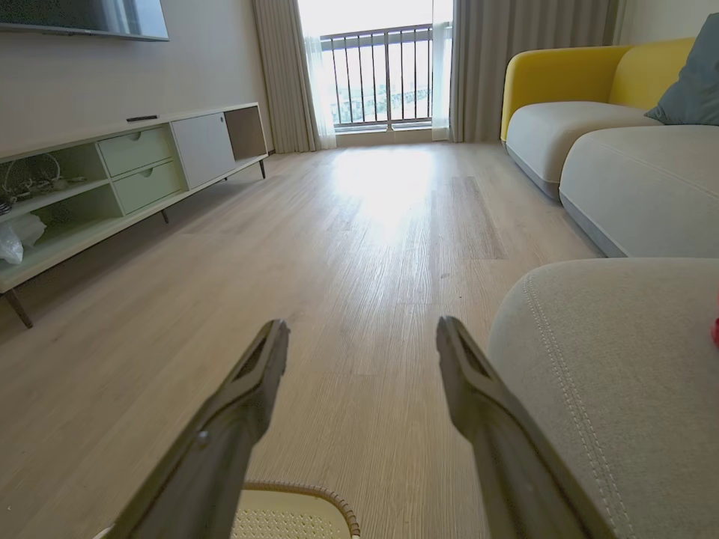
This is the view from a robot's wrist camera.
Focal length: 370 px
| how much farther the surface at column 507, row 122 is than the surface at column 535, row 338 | 2.13 m |
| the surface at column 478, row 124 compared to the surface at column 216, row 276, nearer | the surface at column 216, row 276 |
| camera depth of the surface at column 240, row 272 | 1.35 m |
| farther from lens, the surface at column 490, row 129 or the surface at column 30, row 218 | the surface at column 490, row 129 |
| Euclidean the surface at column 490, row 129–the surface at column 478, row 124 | 0.12 m |
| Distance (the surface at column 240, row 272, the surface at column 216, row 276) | 0.08 m |
